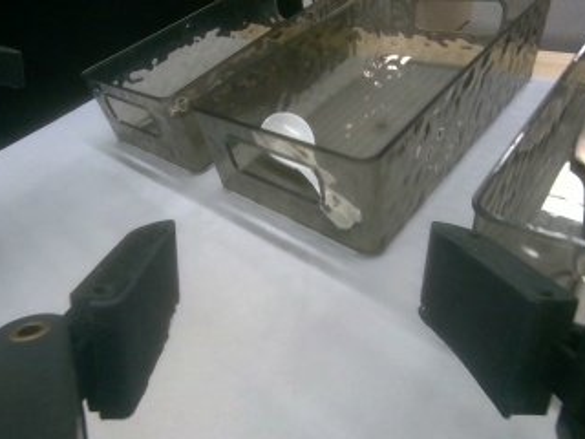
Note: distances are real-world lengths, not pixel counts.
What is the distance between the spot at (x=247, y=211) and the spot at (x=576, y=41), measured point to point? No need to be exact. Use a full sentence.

The vector from the spot at (x=247, y=211) to the spot at (x=576, y=41) has a length of 14 in.

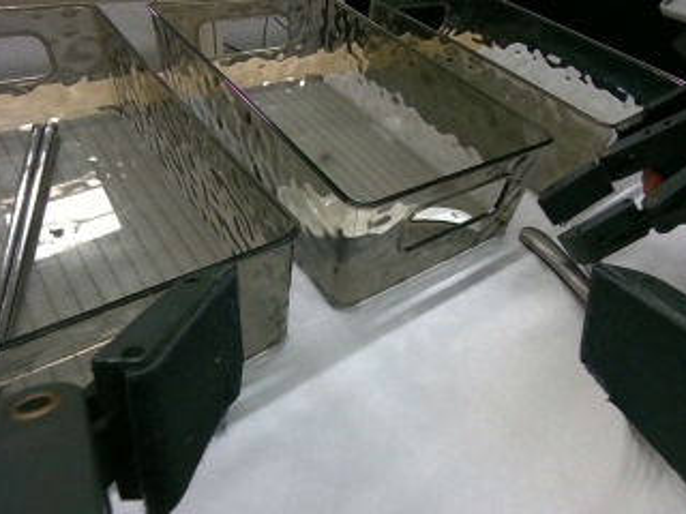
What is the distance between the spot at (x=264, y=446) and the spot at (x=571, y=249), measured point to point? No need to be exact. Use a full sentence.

The vector from the spot at (x=264, y=446) to the spot at (x=571, y=249) has a length of 7 in.

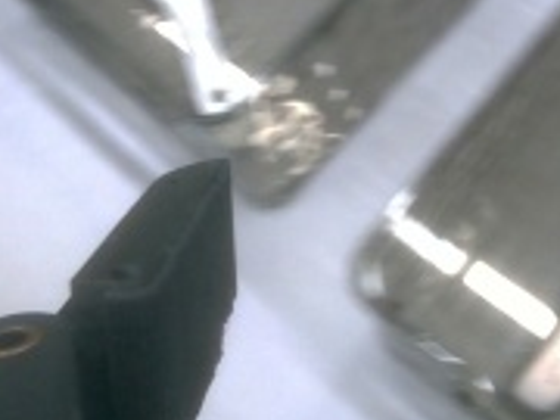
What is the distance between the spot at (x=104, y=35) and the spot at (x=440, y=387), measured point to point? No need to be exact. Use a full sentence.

The vector from the spot at (x=104, y=35) to the spot at (x=440, y=387) has a length of 8 in.

